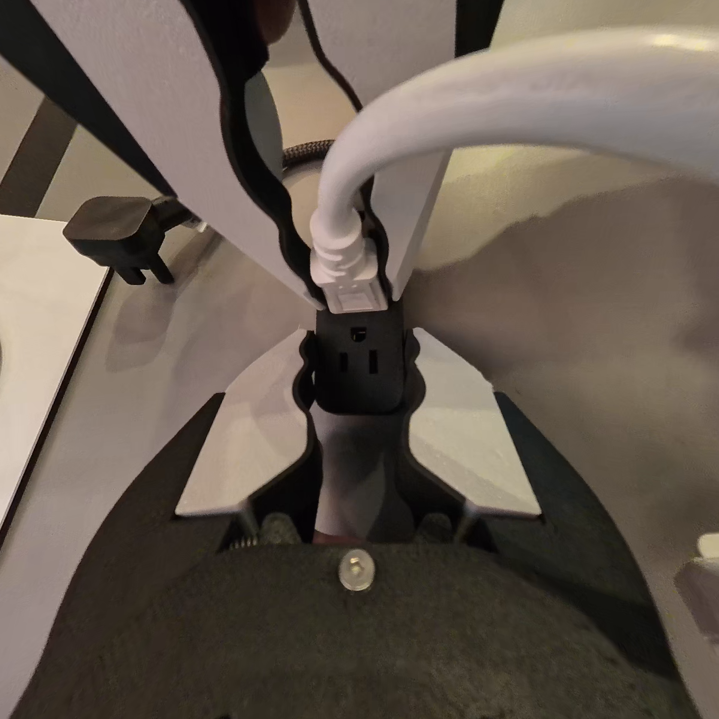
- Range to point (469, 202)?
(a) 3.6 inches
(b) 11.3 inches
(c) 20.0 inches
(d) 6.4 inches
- d
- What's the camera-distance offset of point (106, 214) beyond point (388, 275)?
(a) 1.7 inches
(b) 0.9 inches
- a
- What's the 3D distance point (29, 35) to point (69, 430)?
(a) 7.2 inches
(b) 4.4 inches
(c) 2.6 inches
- a
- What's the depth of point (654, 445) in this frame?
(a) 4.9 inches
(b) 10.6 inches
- a
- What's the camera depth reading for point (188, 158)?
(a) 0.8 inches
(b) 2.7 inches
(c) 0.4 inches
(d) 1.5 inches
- b
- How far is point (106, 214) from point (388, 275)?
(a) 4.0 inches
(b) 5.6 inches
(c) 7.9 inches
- b
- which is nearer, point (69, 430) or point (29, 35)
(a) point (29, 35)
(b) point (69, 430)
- a
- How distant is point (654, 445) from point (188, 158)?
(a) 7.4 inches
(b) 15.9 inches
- a
